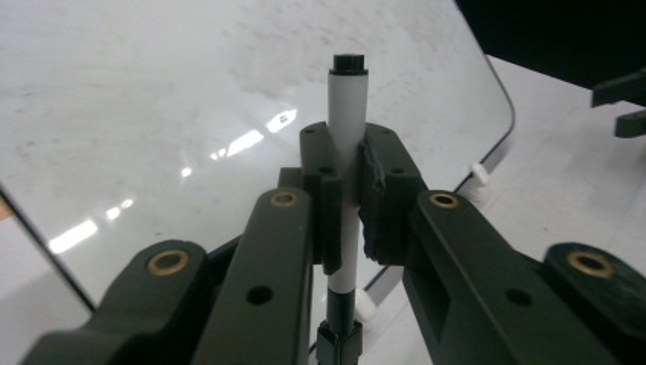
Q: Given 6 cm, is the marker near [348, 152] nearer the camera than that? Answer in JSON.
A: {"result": false}
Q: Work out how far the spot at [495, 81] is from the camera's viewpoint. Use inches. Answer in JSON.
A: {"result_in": 14.0}
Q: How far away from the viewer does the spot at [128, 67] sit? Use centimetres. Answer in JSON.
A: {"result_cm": 17.9}
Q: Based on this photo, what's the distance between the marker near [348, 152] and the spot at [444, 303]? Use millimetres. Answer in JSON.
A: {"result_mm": 52}
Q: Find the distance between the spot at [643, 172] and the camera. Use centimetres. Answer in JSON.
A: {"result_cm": 35.0}
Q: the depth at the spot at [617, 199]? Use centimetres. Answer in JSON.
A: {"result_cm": 32.3}
